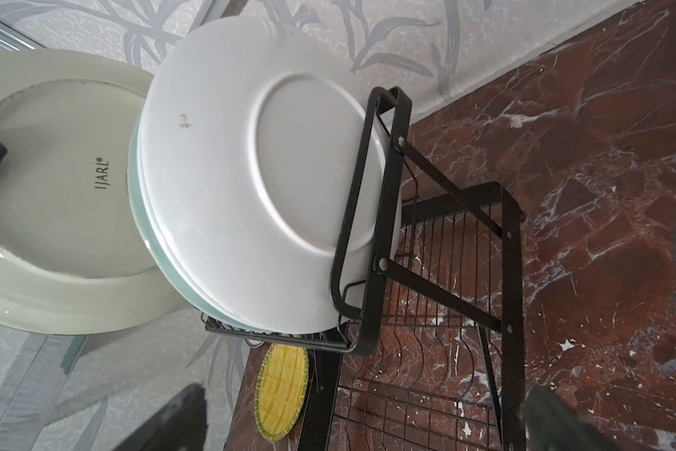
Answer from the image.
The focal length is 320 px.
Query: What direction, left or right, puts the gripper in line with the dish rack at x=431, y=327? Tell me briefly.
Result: Right, that's it.
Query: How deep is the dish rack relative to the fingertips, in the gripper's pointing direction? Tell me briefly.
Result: 27.4 centimeters forward.
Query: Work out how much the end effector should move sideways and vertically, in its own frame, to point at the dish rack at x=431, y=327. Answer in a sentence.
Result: The gripper should go 9.4 centimeters right and 24.3 centimeters down.
